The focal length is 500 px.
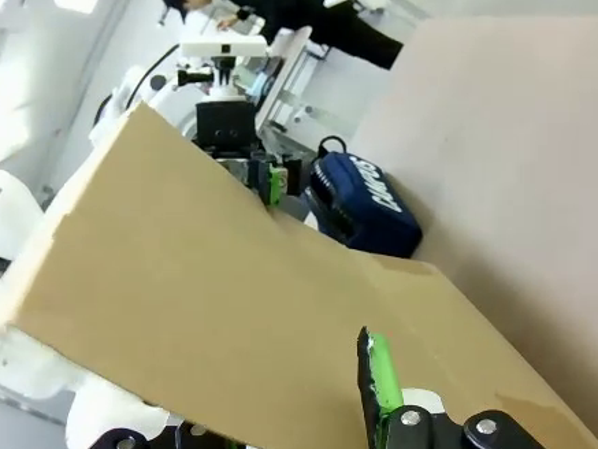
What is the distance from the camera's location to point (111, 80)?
5.441 metres

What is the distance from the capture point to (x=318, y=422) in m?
0.139

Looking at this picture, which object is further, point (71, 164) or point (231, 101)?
point (71, 164)

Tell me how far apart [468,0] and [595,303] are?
9.726 feet

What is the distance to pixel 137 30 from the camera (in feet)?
17.473

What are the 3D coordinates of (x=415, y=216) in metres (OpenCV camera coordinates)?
(0.132, -0.008, 0.554)

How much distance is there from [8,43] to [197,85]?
10.768ft

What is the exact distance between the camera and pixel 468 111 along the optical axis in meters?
0.531

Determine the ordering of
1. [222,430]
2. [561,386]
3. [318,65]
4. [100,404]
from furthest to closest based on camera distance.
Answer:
[318,65] → [100,404] → [561,386] → [222,430]

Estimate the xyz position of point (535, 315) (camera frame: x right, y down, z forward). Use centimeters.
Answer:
(17.1, 6.6, 32.7)

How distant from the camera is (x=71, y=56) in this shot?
4346 mm

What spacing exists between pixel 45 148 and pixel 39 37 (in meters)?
1.884

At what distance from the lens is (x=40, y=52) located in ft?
11.561

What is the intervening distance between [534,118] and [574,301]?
0.194 m

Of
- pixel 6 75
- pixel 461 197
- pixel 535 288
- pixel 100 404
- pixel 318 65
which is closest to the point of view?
pixel 535 288

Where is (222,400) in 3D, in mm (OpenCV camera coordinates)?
(-20, 45, 121)

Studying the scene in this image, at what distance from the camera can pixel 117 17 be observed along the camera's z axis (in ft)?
16.883

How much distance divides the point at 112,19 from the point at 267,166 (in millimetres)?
5589

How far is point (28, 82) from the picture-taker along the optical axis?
356.3cm

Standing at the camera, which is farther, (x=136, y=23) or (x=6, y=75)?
(x=136, y=23)

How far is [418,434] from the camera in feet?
0.326

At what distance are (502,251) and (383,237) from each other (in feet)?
0.471
